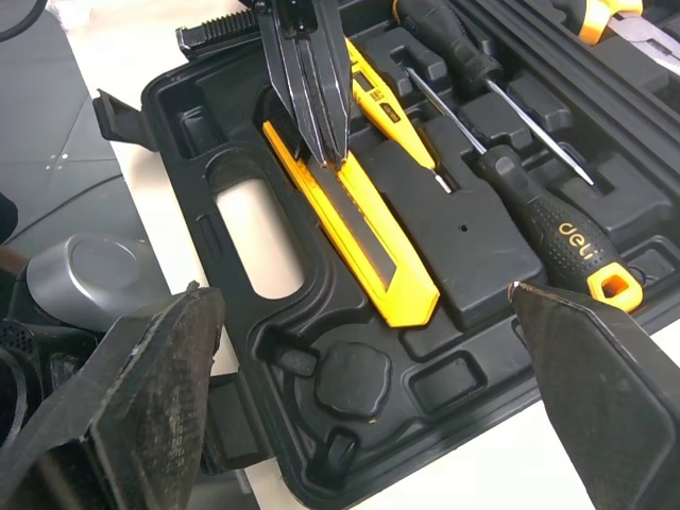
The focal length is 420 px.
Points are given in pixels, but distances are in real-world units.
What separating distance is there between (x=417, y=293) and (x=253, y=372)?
0.220 ft

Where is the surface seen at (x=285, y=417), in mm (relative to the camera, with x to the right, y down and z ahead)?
(-18, 53, 139)

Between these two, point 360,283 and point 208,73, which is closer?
point 360,283

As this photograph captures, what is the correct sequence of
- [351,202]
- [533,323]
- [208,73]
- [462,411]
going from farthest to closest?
[208,73], [351,202], [462,411], [533,323]

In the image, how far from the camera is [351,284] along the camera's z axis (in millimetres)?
167

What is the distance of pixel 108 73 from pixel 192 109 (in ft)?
0.350

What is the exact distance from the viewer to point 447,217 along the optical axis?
17.7 cm

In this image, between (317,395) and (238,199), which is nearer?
(317,395)

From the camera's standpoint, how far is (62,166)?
39.40 inches

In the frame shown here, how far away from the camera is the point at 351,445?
14.2 centimetres

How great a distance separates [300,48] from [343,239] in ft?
0.277

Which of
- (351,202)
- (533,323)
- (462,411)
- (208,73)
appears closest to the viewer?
(533,323)

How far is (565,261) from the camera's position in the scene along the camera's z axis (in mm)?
159

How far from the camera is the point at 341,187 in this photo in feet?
0.620

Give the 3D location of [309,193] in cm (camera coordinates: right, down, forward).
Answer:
(-1.4, -2.9, 18.9)

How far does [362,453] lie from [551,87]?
182 mm

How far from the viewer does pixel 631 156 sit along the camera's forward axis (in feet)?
0.569

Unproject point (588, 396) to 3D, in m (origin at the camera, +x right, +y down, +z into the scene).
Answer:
(0.043, 0.024, 0.072)

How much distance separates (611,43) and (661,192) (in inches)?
3.42

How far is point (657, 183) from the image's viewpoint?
16.8 centimetres

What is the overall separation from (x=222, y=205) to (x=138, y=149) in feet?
0.218

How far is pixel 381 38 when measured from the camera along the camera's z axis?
230 mm
